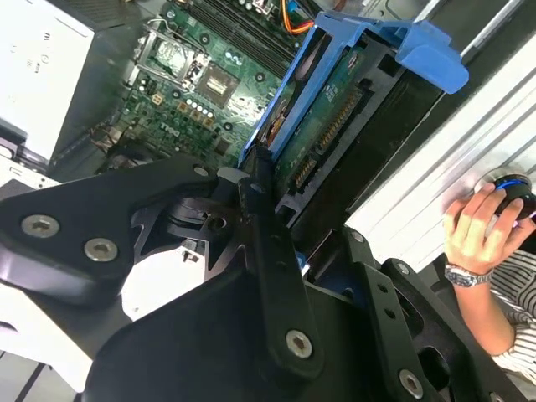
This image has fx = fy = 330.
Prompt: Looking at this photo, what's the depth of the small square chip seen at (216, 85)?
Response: Close to 15.8 in.

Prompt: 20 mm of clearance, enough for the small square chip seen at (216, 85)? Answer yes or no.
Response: No

